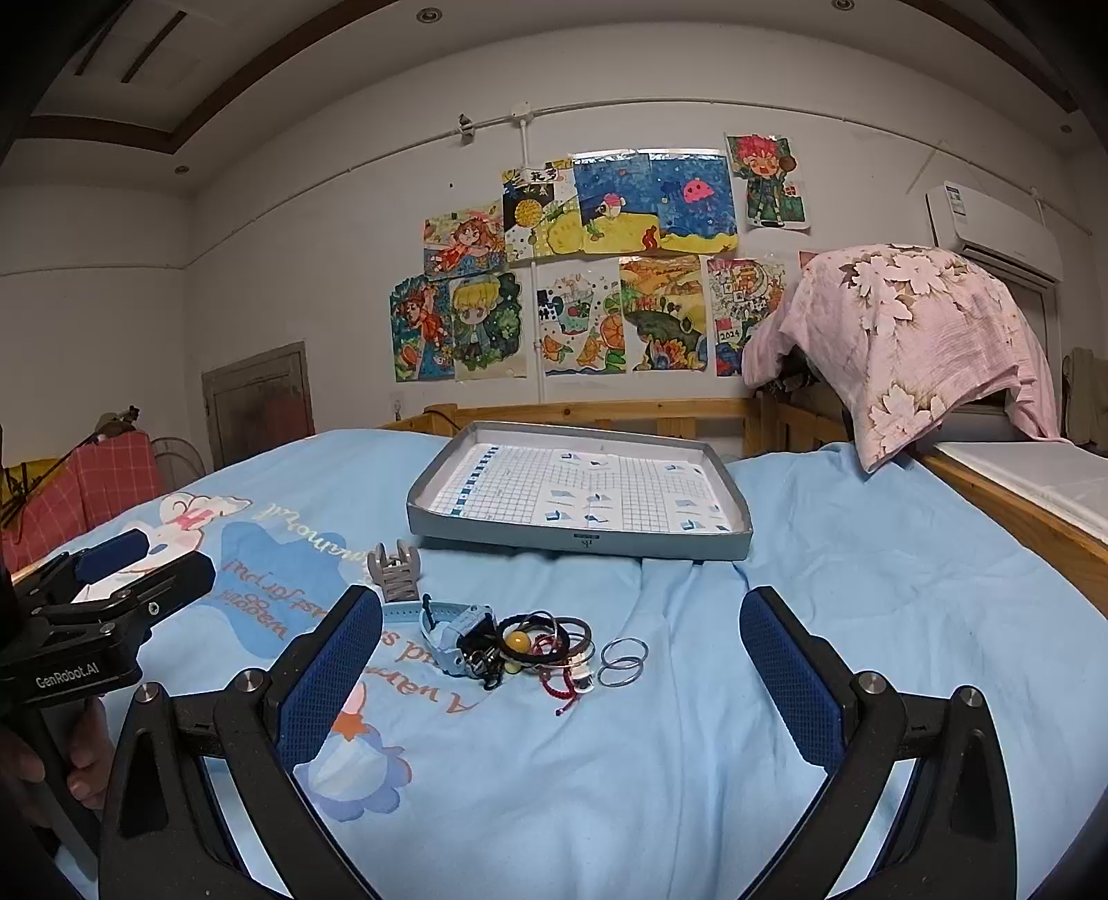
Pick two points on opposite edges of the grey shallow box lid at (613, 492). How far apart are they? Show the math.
Physical span ≈ 37.3 cm
Edges: (419, 477), (746, 503)
Span in pixels = √((746 - 419)² + (503 - 477)²) = 328 px
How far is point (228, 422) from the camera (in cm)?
172.9
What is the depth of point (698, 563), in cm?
39.0
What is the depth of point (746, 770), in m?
0.16
